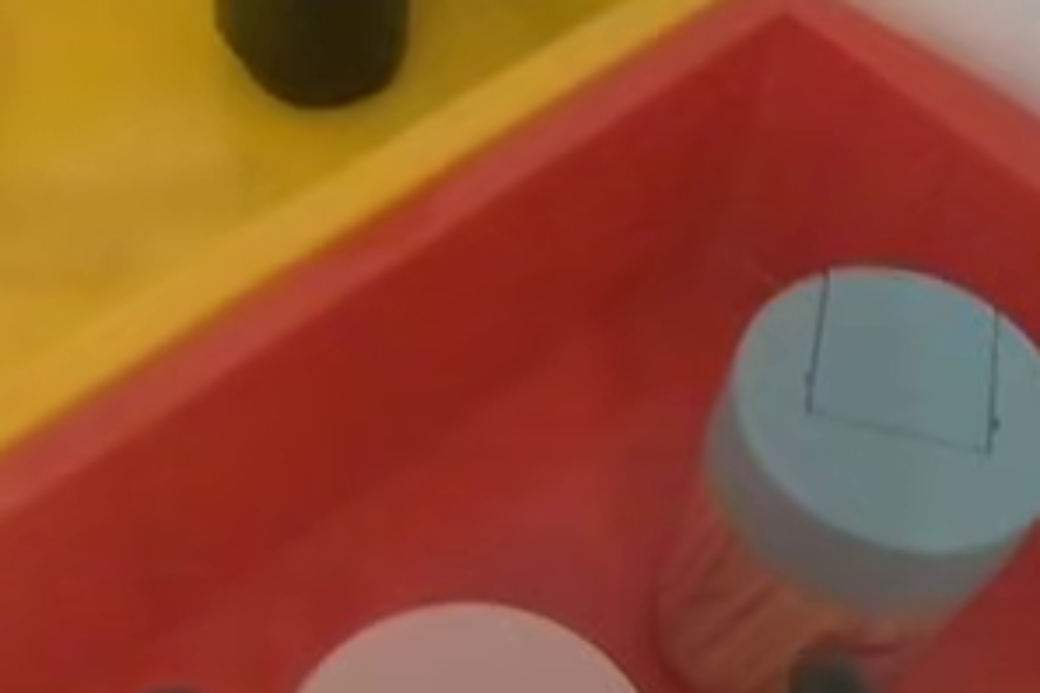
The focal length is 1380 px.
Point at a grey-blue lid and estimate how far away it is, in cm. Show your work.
Location: (891, 439)
Endpoints: (830, 592), (952, 287)
Apparent size = sqrt((952 - 830)**2 + (592 - 287)**2) = 328 px
True size ~ 5.0 cm
Depth = focal length * true size / apparent size = 1380 * 5.0 / 328 = 21.0 cm
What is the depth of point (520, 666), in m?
0.171
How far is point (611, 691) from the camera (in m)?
0.170
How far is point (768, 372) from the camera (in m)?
0.197
